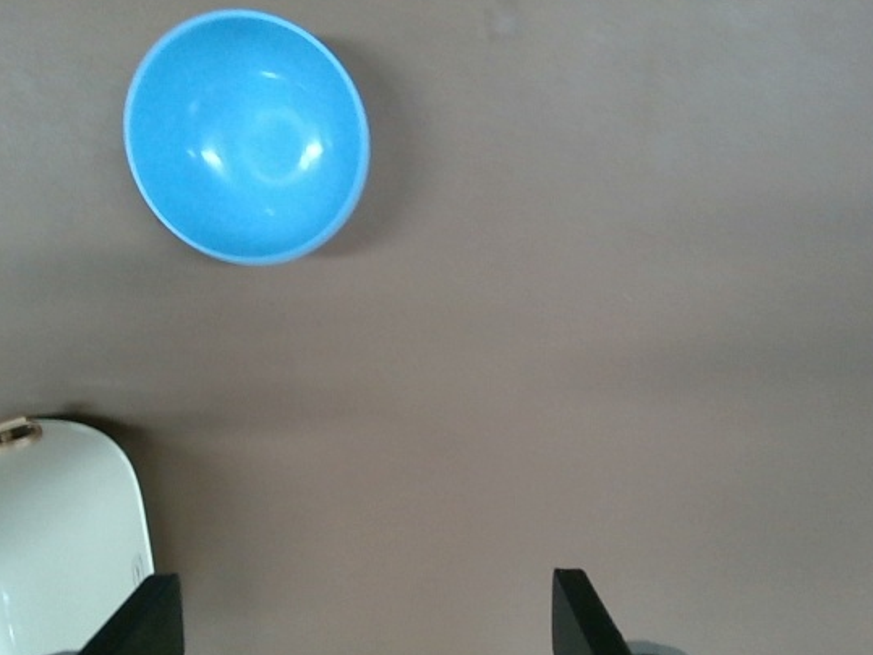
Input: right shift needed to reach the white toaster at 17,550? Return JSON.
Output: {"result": false}
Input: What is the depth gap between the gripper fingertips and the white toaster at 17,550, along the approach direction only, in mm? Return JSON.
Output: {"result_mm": 161}
